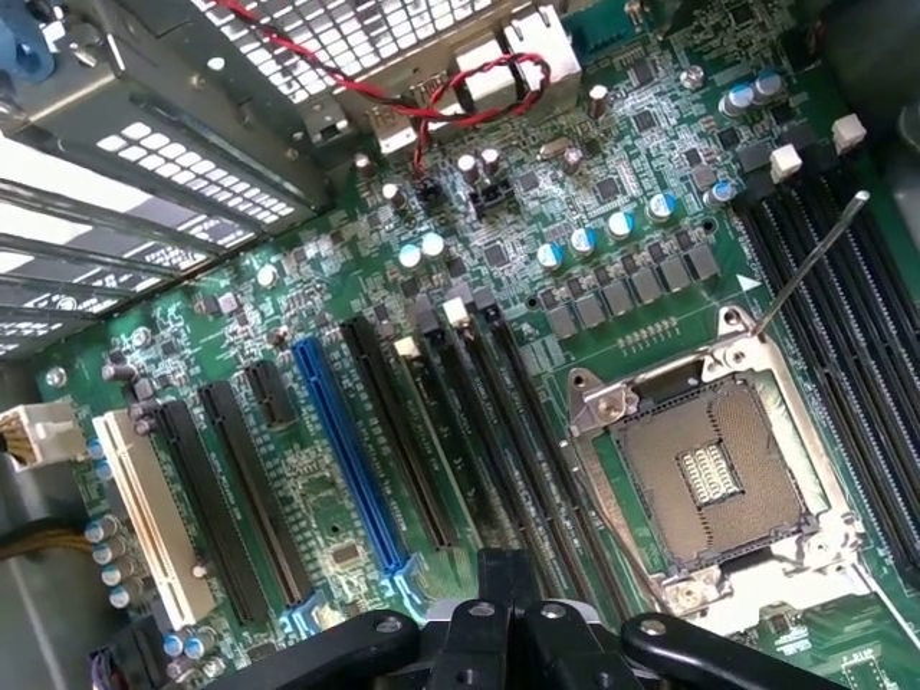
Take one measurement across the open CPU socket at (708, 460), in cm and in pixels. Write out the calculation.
True span ≈ 8.8 cm
Edges: (664, 364), (775, 607)
Span in the image = √((775 − 664)² + (607 − 364)²) = 267 px
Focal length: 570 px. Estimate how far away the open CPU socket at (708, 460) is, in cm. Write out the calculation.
Distance = focal length × true span ÷ span in the image = 570 × 8.8 ÷ 267 = 18.8 cm
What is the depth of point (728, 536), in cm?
19.6
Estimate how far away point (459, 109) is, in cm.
19.4
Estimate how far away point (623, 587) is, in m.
0.201
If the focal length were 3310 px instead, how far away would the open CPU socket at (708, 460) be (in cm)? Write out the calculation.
Distance = focal length × true span ÷ span in the image = 3310 × 8.8 ÷ 267 = 109.1 cm
